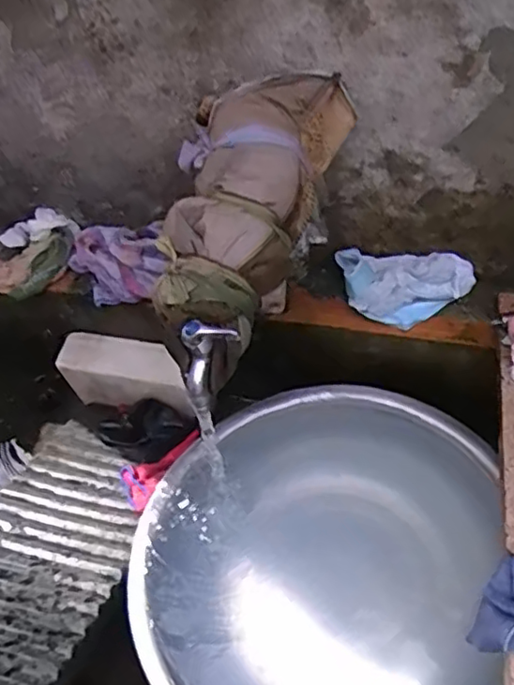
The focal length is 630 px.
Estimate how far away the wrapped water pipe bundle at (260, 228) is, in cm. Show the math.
Opposite edges: (339, 74), (215, 392)
Actual size ≈ 32.5 cm
Apparent size = √((339 − 215)² + (392 − 74)²) = 341 px
Depth = focal length × actual size ÷ apparent size = 630 × 32.5 ÷ 341 = 60.0 cm
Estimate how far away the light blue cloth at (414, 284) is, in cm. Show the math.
Opposite edges: (342, 275), (476, 280)
Actual size ≈ 15.9 cm
Apparent size = √((476 − 342)² + (280 − 275)²) = 134 px
Depth = focal length × actual size ÷ apparent size = 630 × 15.9 ÷ 134 = 74.8 cm
